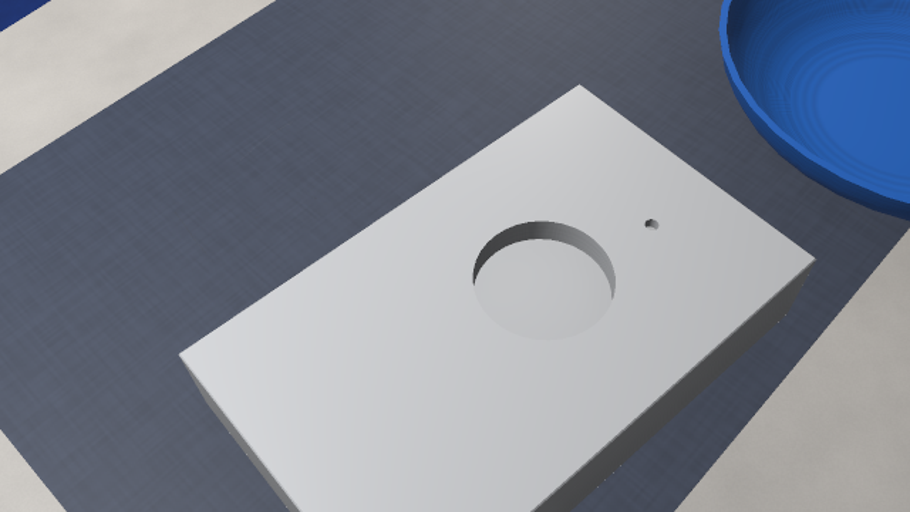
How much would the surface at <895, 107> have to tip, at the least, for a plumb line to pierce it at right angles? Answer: 0°
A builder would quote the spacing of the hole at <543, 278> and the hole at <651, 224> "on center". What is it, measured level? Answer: 46 mm
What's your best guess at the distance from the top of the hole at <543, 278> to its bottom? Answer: 11 mm
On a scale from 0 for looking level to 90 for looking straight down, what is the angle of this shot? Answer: 55°
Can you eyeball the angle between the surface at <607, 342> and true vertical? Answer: 90°
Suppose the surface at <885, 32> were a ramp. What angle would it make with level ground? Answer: 27°
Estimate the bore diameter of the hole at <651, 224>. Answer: 5 mm
